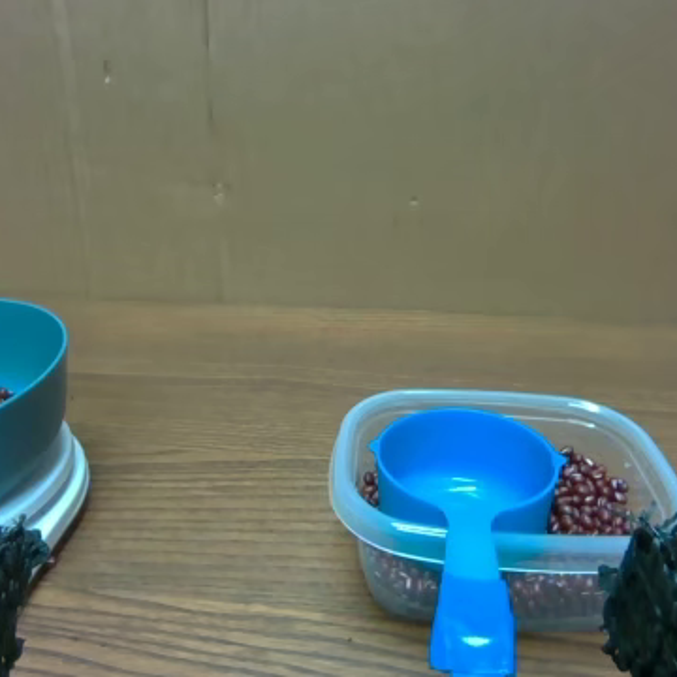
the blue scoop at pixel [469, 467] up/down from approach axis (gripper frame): Down 0.135 m
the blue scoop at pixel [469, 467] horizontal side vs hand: Right
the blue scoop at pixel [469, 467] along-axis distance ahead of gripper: 0.205 m
